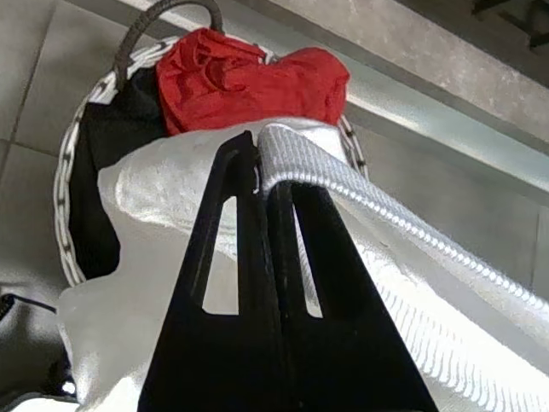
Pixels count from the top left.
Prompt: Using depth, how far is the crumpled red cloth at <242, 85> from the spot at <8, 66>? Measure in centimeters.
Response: approx. 43.4 centimetres

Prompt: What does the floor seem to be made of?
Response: The floor seems to be made of grey tiles.

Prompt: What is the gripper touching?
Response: A white fabric with a ribbed edge.

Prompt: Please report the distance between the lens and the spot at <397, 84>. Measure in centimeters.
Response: approx. 93.4 centimetres

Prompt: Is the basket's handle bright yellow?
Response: No, it's dark grey or brown.

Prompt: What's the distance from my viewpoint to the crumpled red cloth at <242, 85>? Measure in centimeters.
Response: approx. 57.3 centimetres

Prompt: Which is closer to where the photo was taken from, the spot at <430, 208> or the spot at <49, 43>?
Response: the spot at <49, 43>

